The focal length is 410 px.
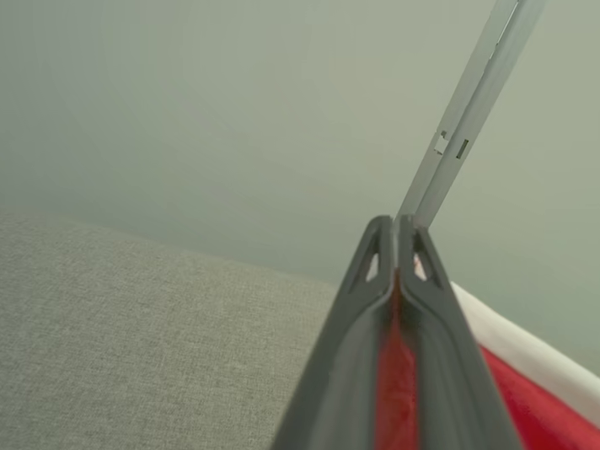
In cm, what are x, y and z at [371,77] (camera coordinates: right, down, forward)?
(10.6, -22.2, 59.9)

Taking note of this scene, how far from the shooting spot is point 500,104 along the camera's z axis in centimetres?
61.4

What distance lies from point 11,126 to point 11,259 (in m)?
0.431

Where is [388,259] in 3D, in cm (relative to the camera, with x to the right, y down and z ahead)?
(1.9, 0.7, 8.6)

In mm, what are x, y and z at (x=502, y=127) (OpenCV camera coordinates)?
(336, -163, 630)

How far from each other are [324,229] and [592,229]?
52.8 centimetres

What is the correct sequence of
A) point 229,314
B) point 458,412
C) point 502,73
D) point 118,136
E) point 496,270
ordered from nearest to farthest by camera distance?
point 458,412 < point 229,314 < point 502,73 < point 118,136 < point 496,270

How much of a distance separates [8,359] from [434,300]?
0.816ft

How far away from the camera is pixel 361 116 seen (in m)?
0.626

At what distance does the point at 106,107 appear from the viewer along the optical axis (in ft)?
2.077

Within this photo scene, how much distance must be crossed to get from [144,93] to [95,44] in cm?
8.4

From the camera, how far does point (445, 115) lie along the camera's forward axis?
0.621 metres

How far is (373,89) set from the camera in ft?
1.991

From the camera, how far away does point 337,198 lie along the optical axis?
0.690 metres

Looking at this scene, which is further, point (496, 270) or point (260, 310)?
point (496, 270)

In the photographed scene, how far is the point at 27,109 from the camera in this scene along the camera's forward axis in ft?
2.088

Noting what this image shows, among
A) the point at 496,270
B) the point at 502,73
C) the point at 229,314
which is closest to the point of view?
the point at 229,314

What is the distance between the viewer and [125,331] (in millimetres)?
280

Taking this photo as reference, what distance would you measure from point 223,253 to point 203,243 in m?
0.037

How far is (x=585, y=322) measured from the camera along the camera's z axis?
81.6cm

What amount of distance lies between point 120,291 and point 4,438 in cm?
11.4

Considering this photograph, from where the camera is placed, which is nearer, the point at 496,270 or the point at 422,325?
the point at 422,325
